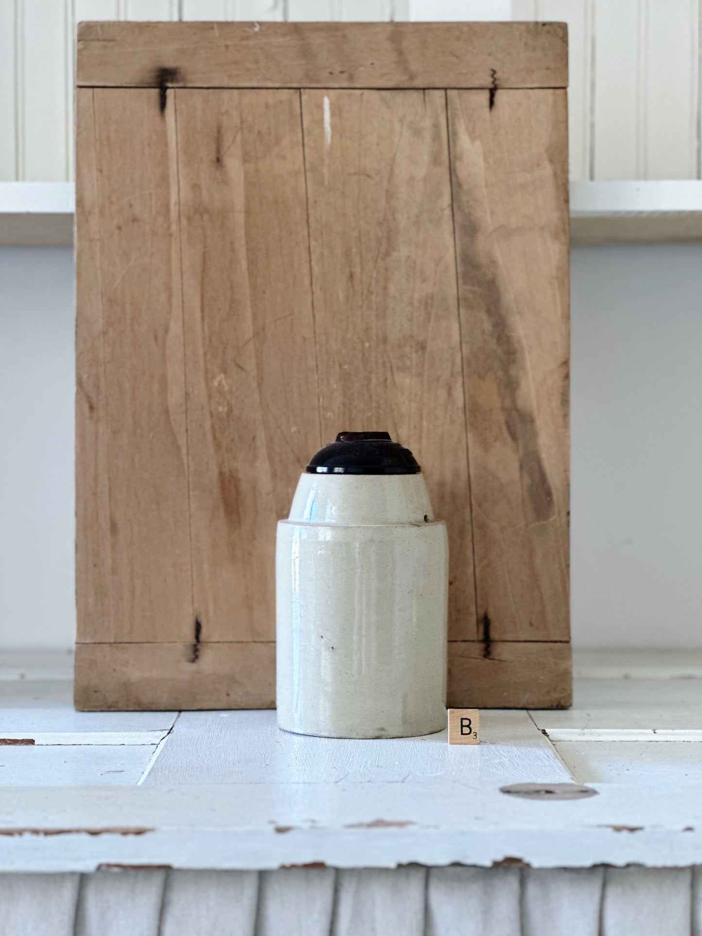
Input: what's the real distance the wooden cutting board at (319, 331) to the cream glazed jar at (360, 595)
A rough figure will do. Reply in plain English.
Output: The real-world distance between the wooden cutting board at (319, 331) and the cream glazed jar at (360, 595) is approximately 187 millimeters.
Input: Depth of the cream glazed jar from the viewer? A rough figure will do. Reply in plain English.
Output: The distance from the camera to the cream glazed jar is 849 millimeters.
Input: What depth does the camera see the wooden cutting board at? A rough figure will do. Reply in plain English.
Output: The z-distance from the camera to the wooden cutting board is 943 millimeters.
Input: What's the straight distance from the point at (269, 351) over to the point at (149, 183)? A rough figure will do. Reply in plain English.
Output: The segment joining the point at (269, 351) and the point at (149, 183) has a length of 131 millimeters.
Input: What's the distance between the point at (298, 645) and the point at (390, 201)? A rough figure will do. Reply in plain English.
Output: Between the point at (298, 645) and the point at (390, 201), the distance is 291 millimeters.
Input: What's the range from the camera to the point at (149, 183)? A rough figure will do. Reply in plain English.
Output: The depth of the point at (149, 183) is 941 millimeters.
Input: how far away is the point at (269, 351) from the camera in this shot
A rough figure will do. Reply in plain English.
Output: The estimated depth of the point at (269, 351) from the camera is 943 millimeters.
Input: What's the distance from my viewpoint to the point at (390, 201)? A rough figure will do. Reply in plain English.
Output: As far as I can tell, the point at (390, 201) is 944 millimeters from the camera.
